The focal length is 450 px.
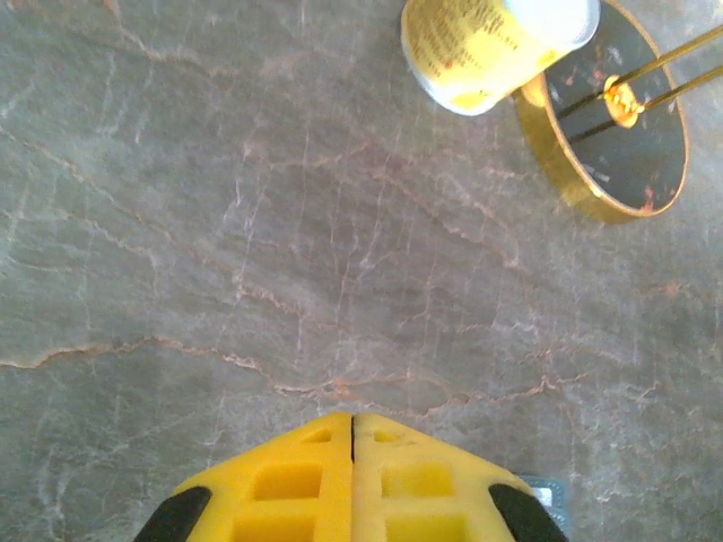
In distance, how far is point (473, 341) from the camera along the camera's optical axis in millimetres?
223

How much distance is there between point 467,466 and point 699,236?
38.3 cm

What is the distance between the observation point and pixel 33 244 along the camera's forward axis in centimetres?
14.3

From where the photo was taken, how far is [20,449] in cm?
13.3

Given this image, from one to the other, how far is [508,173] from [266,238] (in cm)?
15.2

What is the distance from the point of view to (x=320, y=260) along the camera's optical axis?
19.1cm

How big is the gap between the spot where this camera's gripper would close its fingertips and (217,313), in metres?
0.093

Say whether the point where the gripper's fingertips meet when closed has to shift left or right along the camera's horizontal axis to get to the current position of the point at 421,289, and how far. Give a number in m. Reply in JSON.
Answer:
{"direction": "right", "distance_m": 0.030}

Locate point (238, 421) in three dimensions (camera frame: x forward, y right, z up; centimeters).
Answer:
(16.4, -4.3, -5.6)

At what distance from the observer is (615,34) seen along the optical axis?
29.7cm

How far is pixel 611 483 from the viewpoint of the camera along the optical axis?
9.95 inches

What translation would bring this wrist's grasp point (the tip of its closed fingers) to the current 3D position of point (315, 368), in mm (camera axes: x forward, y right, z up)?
(88, -18, -5)

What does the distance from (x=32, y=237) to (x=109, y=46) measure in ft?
0.253

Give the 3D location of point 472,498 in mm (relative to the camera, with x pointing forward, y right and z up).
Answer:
(59, 16, -30)

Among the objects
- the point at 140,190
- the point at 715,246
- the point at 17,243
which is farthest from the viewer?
the point at 715,246

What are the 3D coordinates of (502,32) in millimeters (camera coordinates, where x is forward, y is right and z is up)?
(192, 64, 104)

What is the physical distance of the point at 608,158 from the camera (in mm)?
271

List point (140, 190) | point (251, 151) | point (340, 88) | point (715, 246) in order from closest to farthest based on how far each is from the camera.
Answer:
point (140, 190)
point (251, 151)
point (340, 88)
point (715, 246)

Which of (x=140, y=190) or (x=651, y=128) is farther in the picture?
(x=651, y=128)

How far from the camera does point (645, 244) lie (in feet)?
1.017

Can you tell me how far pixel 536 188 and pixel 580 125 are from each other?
0.045m

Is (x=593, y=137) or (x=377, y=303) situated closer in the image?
(x=377, y=303)

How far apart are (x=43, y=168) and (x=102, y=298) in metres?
0.048

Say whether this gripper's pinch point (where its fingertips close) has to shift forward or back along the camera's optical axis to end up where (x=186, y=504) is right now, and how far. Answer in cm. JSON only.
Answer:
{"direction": "back", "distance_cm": 3.4}

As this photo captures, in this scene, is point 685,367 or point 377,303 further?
point 685,367

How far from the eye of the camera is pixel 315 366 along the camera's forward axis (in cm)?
18.2

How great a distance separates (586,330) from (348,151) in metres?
0.178
